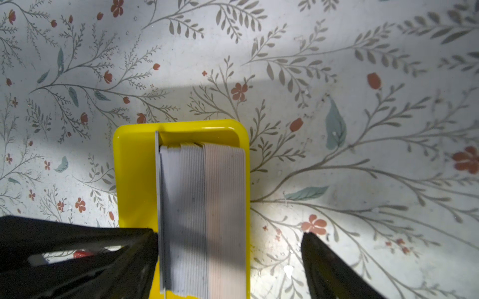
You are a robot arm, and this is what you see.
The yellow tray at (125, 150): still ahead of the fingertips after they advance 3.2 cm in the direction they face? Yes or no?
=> Yes
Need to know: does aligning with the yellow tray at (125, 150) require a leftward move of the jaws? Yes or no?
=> Yes
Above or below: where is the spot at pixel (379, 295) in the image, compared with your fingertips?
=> Below
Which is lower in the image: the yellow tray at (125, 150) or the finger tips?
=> The finger tips
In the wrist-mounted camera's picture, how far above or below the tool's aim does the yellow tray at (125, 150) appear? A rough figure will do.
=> 3 cm up
